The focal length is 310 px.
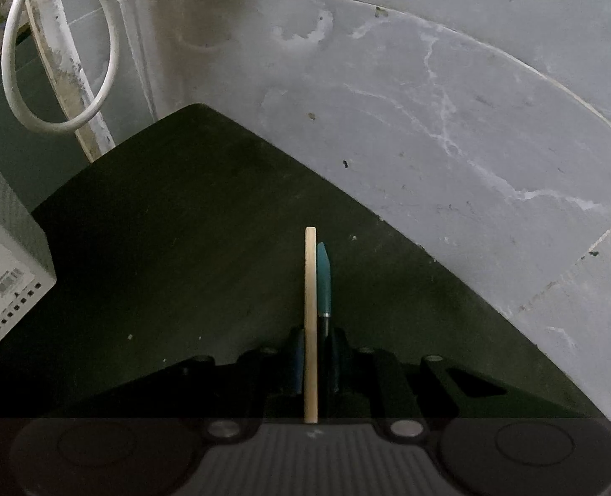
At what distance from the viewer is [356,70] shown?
15.8 centimetres

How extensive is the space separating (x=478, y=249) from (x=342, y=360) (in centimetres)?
12.3

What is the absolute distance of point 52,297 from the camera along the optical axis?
185 mm

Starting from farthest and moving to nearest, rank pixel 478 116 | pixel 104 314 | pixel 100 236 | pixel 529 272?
pixel 100 236 > pixel 104 314 > pixel 529 272 > pixel 478 116

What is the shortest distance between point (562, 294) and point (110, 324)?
28.4cm

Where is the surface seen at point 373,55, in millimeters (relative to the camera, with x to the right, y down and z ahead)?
(36, -105, 143)

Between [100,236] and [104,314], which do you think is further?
[100,236]

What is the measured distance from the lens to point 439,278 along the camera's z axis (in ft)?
0.637

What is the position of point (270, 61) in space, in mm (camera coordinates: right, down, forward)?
(-27, -140, 203)

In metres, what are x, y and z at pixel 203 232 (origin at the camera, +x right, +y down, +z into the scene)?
(-0.073, -0.011, 0.215)

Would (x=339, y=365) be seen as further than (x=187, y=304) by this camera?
No

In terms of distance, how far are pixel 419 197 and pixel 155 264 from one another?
0.182m

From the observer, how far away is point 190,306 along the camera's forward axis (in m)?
0.184

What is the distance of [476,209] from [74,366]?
0.273 meters

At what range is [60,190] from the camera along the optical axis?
0.249m

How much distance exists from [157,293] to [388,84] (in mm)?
189

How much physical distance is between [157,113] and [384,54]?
496 millimetres

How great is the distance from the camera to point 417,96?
0.463 feet

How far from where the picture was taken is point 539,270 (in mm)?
140

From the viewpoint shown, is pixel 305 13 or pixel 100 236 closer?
pixel 305 13

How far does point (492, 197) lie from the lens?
0.143m

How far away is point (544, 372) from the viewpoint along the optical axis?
15.2cm

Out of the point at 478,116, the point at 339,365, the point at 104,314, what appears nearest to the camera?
the point at 339,365
